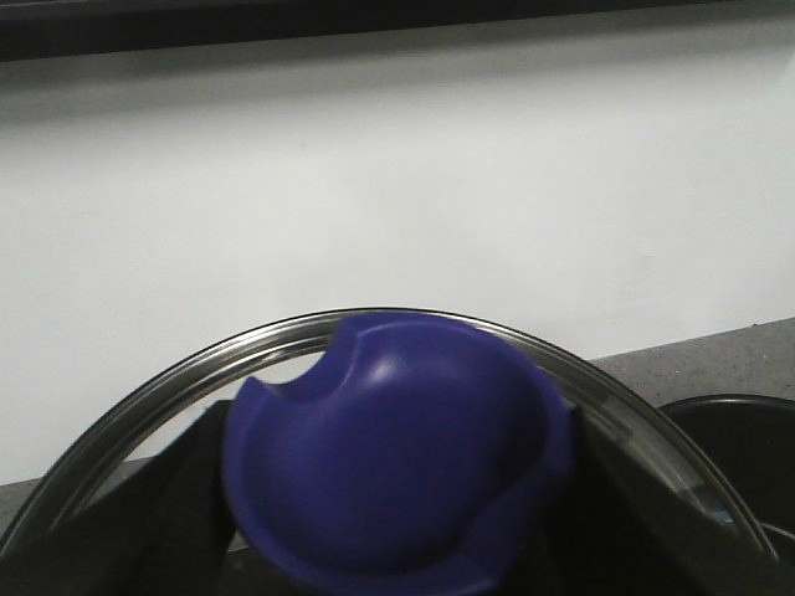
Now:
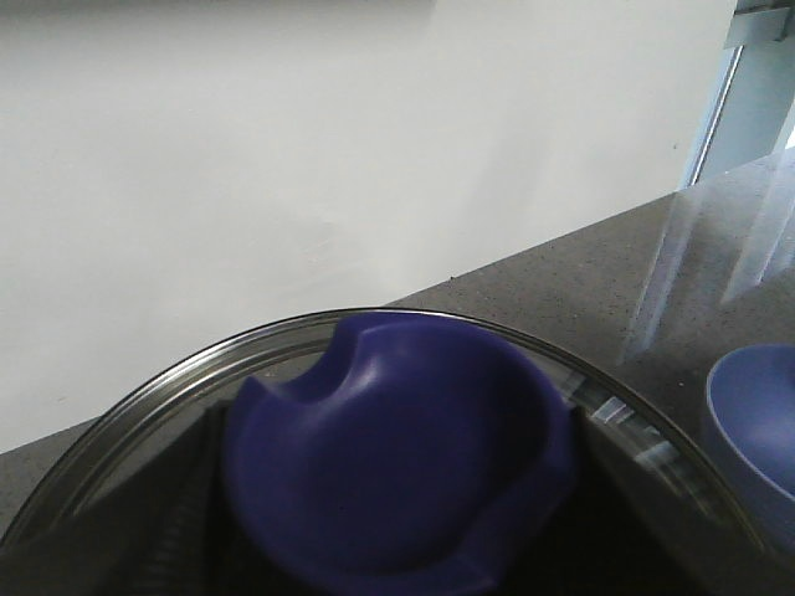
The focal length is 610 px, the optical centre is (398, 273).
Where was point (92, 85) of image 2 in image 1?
[494, 133]
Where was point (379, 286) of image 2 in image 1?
[680, 322]
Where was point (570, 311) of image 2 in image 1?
out of view
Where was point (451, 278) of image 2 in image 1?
[754, 325]
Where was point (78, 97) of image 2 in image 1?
[483, 142]
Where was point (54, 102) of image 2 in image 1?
[466, 145]
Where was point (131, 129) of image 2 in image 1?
[511, 168]
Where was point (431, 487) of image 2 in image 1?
moved
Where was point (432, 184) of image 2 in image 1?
[754, 229]
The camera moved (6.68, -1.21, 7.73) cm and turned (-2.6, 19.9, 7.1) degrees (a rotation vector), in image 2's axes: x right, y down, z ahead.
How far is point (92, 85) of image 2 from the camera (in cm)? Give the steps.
Same point in image 1: (494, 133)
Lens distortion: small
Without the rotation = (494, 133) rotated by (2.6, -19.9, -7.1) degrees = (260, 104)
Disparity in x = 260 - 92 = 168 px
Pixels from centre = 260 - 398 = -138 px
Depth = (focal length × move right - pixels from centre × move ahead) / disparity = (610 × 6.68 - (-138) × 7.73) / 168 = (4074.8 - (-1066.74)) / 168 = 5141.54 / 168 = 30.6 cm
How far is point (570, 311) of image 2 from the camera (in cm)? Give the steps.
Same point in image 1: out of view, so can't triangulate
Estimated depth ≈ 54.4 cm
